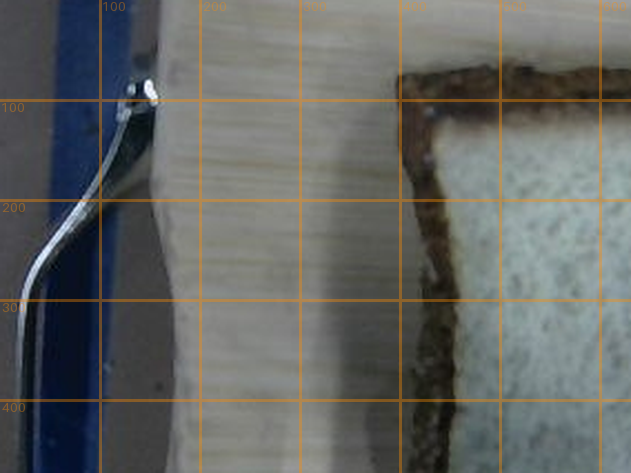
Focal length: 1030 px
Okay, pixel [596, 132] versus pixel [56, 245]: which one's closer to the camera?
pixel [596, 132]
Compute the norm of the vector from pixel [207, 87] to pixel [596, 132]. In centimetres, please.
5.3 centimeters
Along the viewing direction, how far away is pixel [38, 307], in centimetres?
16.5 centimeters
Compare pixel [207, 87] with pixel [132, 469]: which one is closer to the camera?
pixel [207, 87]
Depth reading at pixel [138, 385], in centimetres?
17.2 centimeters
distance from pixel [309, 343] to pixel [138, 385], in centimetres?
3.3 centimeters
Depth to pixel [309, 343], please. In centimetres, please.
15.7 centimeters
